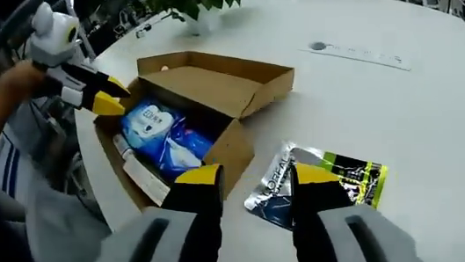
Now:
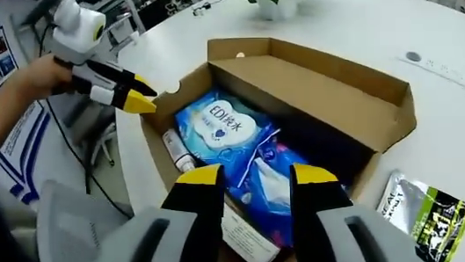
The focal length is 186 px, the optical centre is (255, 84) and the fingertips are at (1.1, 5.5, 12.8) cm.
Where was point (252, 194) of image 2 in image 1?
[165, 163]
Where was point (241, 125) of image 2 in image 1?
[162, 119]
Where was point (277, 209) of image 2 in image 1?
[176, 168]
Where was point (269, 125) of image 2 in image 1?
[178, 116]
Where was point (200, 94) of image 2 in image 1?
[137, 103]
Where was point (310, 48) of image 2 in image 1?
[218, 55]
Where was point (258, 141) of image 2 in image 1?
[171, 127]
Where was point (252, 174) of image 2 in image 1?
[166, 150]
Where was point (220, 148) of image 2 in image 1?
[149, 138]
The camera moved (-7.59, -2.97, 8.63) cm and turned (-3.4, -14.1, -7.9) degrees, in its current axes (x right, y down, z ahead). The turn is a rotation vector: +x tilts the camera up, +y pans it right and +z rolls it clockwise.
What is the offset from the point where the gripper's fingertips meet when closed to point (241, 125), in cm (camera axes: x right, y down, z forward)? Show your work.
In image 1: (162, 119)
Lens distortion: too large to triangulate
Depth by eye: about 25.1 cm
Right of the camera = (x - centre x) * depth / focal length = (241 - 255) * 25.1 / 186 = -1.9 cm
Down from the camera = (y - centre y) * depth / focal length = (125 - 84) * 25.1 / 186 = 5.5 cm
From the fingertips = (right, down, depth) - fingertips = (-1.9, 5.5, 25.1) - (1.1, 5.5, 12.8) = (-3.0, 0.0, 12.3) cm
Would closing now pinch that exact spot? no
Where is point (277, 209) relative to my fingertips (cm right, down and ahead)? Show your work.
In image 1: (176, 168)
Lens distortion: too large to triangulate
Depth by eye: about 13.5 cm
Right of the camera: about 1.9 cm
Down from the camera: about 10.9 cm
From the fingertips = (right, down, depth) - fingertips = (1.9, 10.9, 13.5) - (1.1, 5.5, 12.8) = (0.8, 5.4, 0.7) cm
Would closing now pinch that exact spot? no
